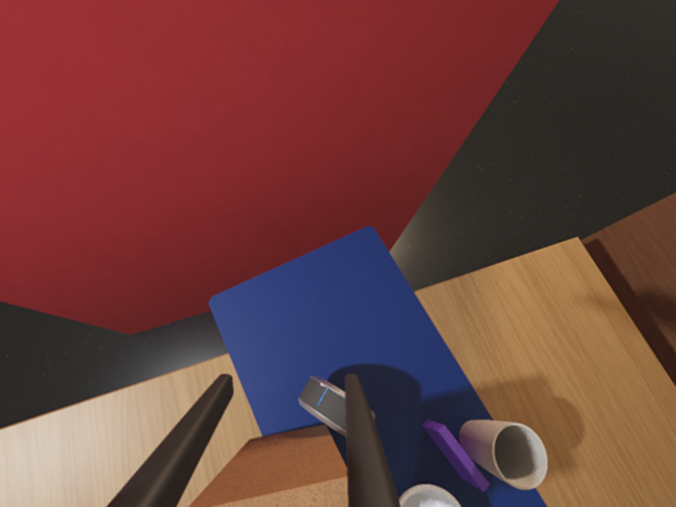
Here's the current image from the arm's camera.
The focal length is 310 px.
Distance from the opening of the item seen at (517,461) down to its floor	0.080 metres
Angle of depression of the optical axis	68 degrees
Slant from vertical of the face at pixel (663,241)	0 degrees
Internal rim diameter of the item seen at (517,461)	0.054 metres
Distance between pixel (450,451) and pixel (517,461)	0.074 metres
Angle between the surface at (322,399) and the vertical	60 degrees
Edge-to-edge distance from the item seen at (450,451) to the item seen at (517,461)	0.007 metres
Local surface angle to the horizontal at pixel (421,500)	0 degrees
